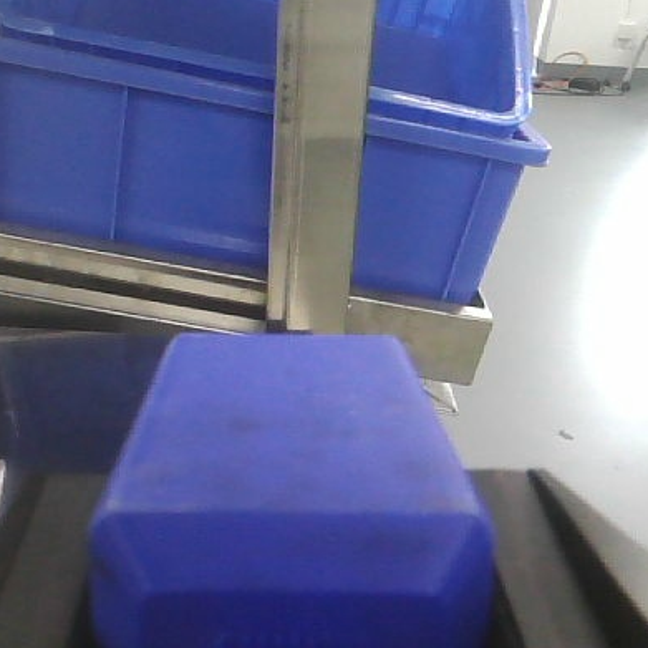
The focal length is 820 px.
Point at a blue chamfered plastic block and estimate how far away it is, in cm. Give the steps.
Position in the image: (292, 531)
Endpoints: (91, 531), (491, 531)
Size in pixels = 491 - 91 = 400 px
Real size ~ 3.9 cm
Depth = focal length * real size / size in pixels = 820 * 3.9 / 400 = 8.0 cm
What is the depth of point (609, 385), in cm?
189.2
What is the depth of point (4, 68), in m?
0.62
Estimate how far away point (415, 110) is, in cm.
63.4
